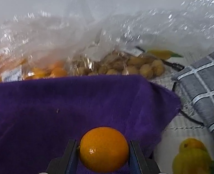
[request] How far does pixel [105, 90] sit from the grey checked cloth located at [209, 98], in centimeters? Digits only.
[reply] 14.2
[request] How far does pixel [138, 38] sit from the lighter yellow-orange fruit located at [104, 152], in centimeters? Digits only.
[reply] 16.4
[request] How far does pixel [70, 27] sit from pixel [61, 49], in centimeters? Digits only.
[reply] 4.1
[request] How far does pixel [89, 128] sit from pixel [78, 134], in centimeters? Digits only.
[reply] 1.6
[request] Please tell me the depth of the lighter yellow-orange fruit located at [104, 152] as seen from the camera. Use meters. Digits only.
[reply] 0.098
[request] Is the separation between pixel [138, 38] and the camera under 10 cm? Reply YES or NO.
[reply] NO
